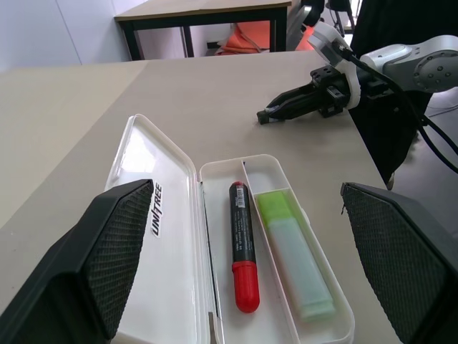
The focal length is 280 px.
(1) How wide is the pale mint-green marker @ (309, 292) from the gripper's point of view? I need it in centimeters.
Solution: 2.5 cm
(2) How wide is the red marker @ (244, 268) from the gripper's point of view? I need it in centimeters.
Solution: 1.6 cm
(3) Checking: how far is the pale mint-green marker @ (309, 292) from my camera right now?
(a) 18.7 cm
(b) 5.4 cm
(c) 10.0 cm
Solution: (a)
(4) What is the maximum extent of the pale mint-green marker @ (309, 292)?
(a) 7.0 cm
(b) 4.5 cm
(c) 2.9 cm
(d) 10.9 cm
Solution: (d)
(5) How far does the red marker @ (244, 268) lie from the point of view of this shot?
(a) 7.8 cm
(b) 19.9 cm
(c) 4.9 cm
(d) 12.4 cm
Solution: (b)
